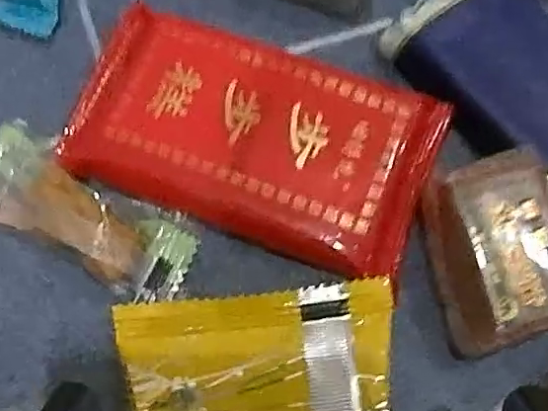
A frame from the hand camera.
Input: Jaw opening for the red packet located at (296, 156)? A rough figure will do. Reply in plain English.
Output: Around 54mm across.
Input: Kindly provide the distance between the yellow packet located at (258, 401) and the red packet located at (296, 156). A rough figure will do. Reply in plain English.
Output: That's roughly 65mm.
